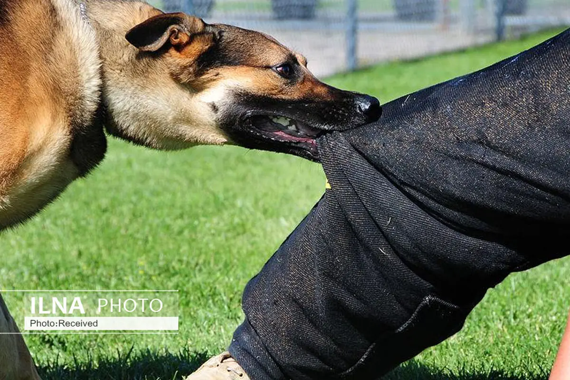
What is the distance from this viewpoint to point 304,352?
5.50 metres

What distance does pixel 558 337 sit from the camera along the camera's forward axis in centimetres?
704

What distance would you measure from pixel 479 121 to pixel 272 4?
818 inches

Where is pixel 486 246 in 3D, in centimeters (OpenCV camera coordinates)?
(61, 17, 468)

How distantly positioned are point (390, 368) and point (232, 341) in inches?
28.4

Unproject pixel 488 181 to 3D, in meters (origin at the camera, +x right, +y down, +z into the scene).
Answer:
(0.59, -0.02, 4.51)

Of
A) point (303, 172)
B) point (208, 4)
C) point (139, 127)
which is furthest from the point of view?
point (208, 4)

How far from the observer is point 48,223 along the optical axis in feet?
35.4

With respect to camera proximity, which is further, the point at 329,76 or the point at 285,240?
the point at 329,76

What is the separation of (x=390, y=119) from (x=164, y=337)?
2673 millimetres

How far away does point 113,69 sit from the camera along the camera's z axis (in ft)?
20.4

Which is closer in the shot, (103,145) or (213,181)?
(103,145)

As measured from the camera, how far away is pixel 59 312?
7.87 metres

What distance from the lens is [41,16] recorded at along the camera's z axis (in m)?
5.94

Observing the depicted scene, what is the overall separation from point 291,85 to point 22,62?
119 centimetres

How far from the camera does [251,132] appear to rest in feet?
21.0

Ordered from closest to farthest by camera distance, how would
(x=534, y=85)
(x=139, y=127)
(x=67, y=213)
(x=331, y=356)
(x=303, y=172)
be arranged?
(x=534, y=85), (x=331, y=356), (x=139, y=127), (x=67, y=213), (x=303, y=172)

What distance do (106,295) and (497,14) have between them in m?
25.4

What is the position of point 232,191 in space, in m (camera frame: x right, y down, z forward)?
(-0.42, 0.01, 12.34)

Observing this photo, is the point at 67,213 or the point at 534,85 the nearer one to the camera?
the point at 534,85

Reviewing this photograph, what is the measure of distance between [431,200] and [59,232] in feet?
19.5

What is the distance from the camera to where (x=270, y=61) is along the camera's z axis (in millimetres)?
6406

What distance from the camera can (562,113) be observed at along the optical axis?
432cm
